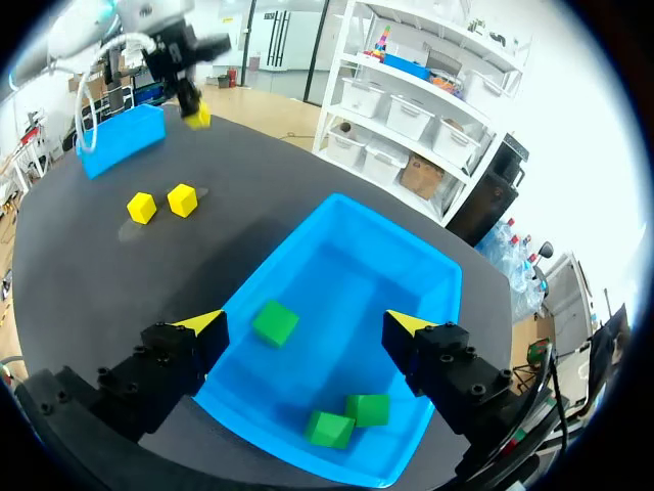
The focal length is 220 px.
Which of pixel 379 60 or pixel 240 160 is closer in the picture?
pixel 240 160

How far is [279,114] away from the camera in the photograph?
2354 millimetres

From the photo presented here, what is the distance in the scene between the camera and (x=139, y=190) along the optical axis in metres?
0.271

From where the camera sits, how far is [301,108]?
8.547ft

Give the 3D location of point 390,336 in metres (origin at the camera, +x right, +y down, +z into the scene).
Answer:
(0.039, 0.050, 0.099)

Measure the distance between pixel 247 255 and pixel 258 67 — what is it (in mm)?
3842

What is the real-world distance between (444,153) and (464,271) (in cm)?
111.7

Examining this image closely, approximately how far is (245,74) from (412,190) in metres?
3.416

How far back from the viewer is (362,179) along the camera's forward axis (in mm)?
391

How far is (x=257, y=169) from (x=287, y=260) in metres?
0.232

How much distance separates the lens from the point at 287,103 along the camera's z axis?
2.679 meters

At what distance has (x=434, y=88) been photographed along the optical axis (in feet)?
2.824

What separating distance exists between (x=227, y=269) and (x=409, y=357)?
20.4cm

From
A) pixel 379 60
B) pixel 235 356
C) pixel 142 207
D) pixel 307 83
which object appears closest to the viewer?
pixel 235 356

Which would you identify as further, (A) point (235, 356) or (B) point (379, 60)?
(B) point (379, 60)

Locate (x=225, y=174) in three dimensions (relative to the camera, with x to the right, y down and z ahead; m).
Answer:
(-0.150, -0.109, 0.330)

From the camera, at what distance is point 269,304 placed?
0.185m

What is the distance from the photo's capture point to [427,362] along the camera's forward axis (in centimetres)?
6.3

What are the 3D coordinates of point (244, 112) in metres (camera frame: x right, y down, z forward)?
(-0.873, -1.592, 2.266)

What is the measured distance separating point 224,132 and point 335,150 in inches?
47.23

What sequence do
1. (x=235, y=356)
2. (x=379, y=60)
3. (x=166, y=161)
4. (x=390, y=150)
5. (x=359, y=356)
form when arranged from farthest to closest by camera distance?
1. (x=390, y=150)
2. (x=379, y=60)
3. (x=166, y=161)
4. (x=359, y=356)
5. (x=235, y=356)

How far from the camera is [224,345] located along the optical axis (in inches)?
3.98
